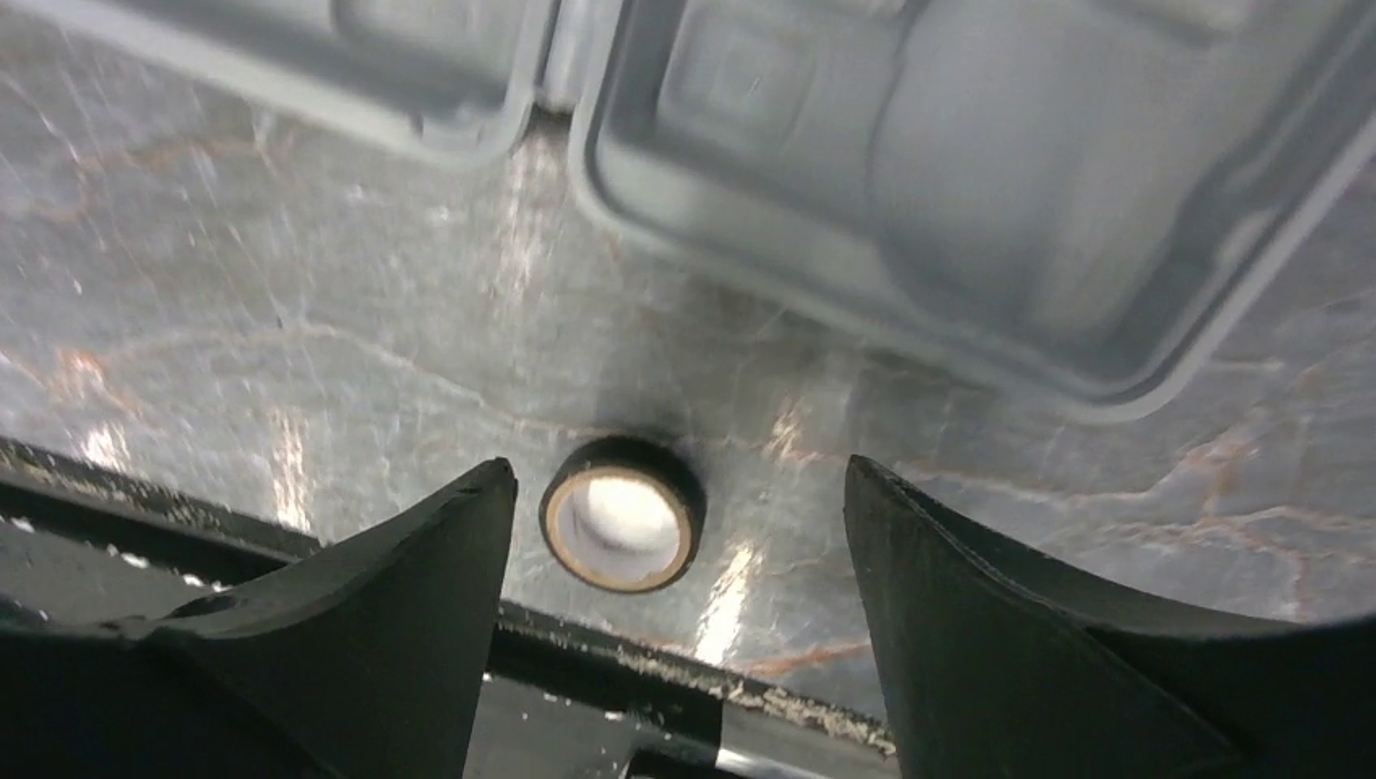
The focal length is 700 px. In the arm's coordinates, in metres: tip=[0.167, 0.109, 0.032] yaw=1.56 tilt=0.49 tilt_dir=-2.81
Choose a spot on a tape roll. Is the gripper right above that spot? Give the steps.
Tape roll: at (623, 503)
Going straight down, the gripper lands at: (699, 416)
Offset right in the image ≈ -0.018 m
Offset up in the image ≈ -0.021 m
Image right, in the arm's axes = (cos(yaw), sin(yaw)) = (cos(1.56), sin(1.56)) = (0.011, 1.000)
Image up, in the arm's axes = (-sin(yaw), cos(yaw)) = (-1.000, 0.011)
Move = offset right × image right + offset up × image up = -0.018 × (0.011, 1.000) + (-0.021) × (-1.000, 0.011) = (0.021, -0.018) m
Goal = tip + move = (0.167, 0.109) + (0.021, -0.018) = (0.188, 0.091) m
Length of the move = √(0.021² + (-0.018)²) = 0.028 m
Lined up (within 0.02 m)? 0.028 ≥ 0.02, so no
